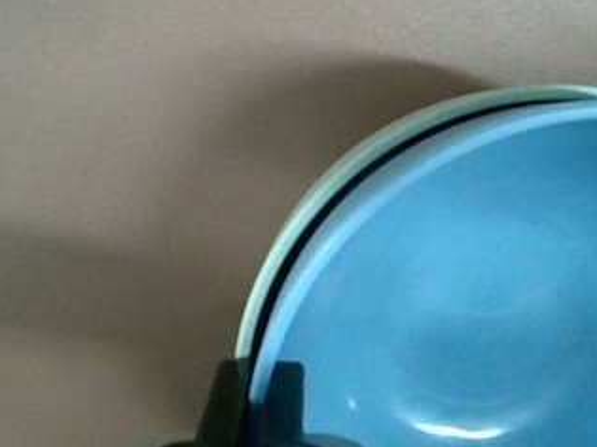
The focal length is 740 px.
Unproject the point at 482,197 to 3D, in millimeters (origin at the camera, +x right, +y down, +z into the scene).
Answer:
(46, -7, 184)

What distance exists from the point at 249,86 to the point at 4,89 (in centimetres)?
6.3

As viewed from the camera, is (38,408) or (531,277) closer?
(531,277)

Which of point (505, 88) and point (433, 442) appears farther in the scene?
point (433, 442)

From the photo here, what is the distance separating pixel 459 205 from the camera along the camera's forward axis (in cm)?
18.5

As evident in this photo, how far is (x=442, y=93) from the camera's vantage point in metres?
0.200

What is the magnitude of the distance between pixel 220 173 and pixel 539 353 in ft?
0.327

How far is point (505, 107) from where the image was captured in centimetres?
17.9

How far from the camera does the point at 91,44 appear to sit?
0.187 m

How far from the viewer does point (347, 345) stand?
0.194 m

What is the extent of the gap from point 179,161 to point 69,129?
3.0cm

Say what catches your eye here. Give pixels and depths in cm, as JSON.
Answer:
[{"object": "blue bowl", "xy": [584, 336], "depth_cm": 20.1}, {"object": "nested rims", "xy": [256, 381], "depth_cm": 14.6}]

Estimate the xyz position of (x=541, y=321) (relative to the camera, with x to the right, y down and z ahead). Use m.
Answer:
(0.066, 0.026, 0.201)

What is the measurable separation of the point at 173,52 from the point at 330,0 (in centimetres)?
4.4

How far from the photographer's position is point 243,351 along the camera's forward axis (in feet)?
0.561

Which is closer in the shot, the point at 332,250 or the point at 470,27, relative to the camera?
the point at 332,250

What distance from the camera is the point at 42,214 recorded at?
7.85 inches

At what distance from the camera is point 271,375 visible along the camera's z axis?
154 millimetres
